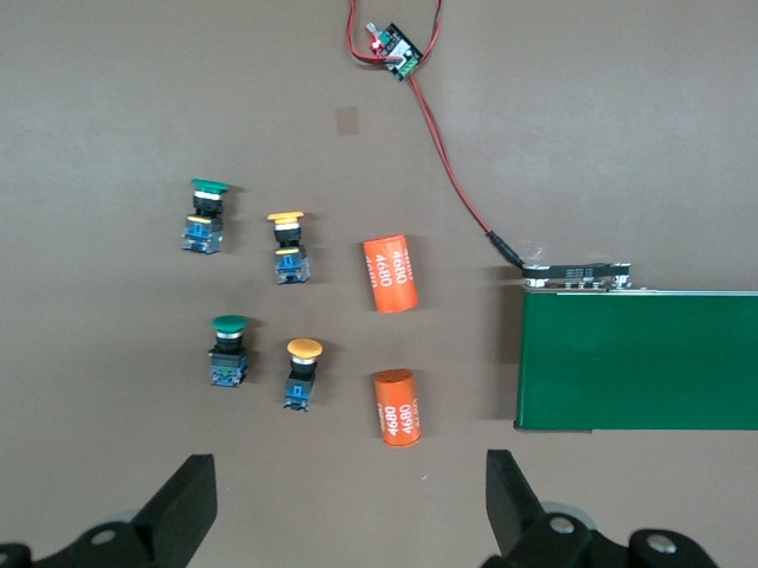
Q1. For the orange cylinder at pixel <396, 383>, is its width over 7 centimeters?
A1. No.

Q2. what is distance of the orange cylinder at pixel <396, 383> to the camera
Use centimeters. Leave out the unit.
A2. 51.1

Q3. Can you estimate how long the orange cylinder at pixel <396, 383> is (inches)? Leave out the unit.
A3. 3.5

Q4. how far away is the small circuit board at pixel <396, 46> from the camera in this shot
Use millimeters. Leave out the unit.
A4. 476

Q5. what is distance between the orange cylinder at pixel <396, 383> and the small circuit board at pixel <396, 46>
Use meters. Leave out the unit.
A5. 0.361

